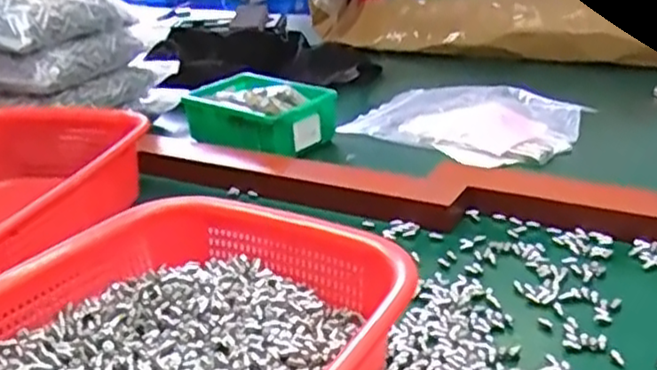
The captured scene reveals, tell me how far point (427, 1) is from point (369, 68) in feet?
0.476

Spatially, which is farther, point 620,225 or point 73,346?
point 620,225

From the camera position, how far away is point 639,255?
49.5 centimetres

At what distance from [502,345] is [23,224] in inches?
12.40

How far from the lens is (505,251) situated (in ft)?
1.693

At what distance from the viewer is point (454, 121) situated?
2.464ft

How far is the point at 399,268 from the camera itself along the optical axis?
1.186 feet

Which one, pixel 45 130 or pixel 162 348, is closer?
pixel 162 348

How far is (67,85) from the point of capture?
2.390ft

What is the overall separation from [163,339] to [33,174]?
15.75 inches

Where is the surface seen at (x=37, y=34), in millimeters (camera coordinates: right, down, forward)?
(-288, -149, 696)

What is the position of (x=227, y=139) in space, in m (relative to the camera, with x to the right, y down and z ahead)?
(-0.106, -0.048, 0.740)

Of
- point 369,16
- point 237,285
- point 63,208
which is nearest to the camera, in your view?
point 237,285

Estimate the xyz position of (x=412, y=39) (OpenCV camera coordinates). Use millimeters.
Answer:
(121, -210, 1018)

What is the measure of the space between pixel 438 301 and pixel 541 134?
0.322 meters

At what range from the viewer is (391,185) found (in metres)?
0.611

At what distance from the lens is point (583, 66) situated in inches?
36.66

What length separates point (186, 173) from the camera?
668 millimetres

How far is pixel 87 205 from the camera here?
55.3 cm

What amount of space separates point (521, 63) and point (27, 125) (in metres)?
0.648

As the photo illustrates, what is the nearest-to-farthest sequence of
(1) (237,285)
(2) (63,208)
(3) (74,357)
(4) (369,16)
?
1. (3) (74,357)
2. (1) (237,285)
3. (2) (63,208)
4. (4) (369,16)

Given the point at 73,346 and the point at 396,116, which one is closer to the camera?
the point at 73,346

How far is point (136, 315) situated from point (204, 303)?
0.136 ft
